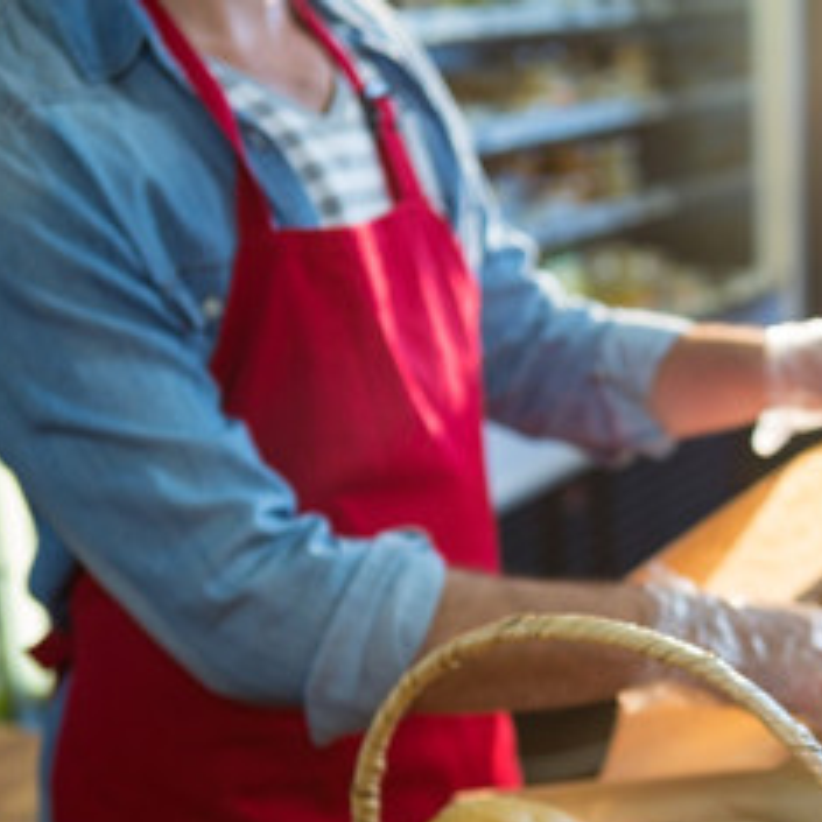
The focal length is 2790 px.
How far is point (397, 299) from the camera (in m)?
1.854
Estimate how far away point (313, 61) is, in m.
1.889
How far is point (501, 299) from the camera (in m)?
2.093
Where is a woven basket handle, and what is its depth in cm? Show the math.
Location: (578, 634)
Opposite edges: (369, 732), (795, 718)
Apparent size = sqrt((795 - 369)**2 + (732 - 718)**2) = 426 px
True size ~ 21.0 cm
Distance = focal length * true size / apparent size = 2790 * 21.0 / 426 = 137.5 cm
